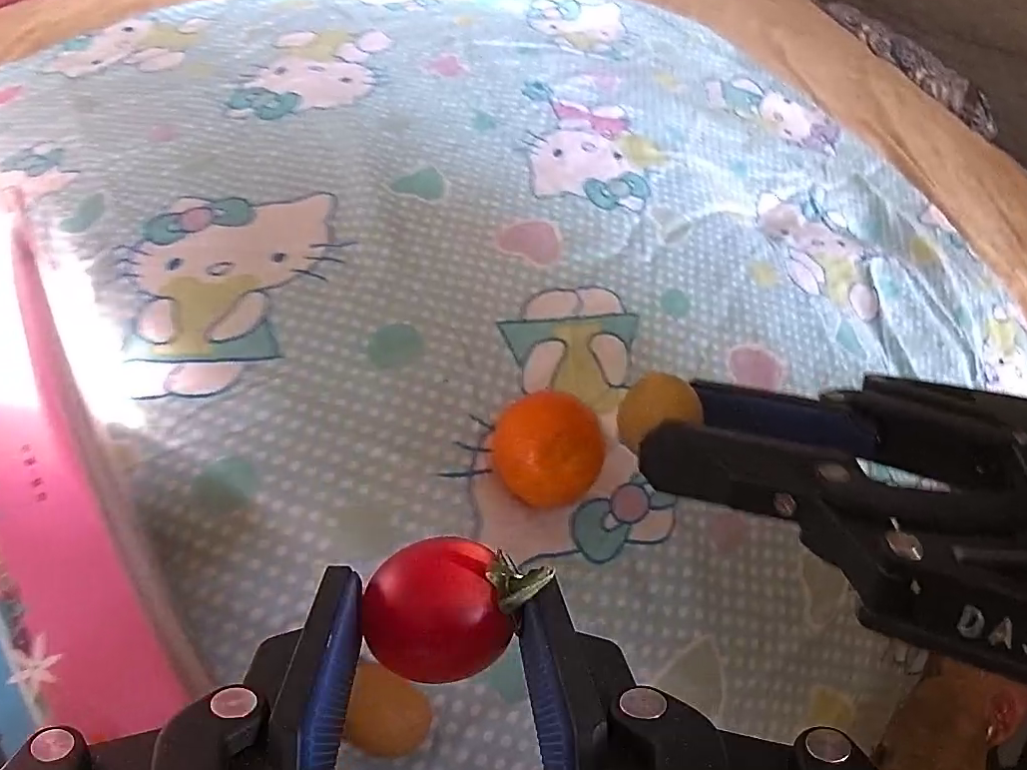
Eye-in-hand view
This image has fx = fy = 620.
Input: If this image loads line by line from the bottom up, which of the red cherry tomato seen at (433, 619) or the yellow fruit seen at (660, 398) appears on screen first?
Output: the red cherry tomato
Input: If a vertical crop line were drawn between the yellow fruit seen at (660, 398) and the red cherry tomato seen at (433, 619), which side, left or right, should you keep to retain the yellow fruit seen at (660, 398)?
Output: right
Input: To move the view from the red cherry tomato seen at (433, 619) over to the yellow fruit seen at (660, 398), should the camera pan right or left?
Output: right
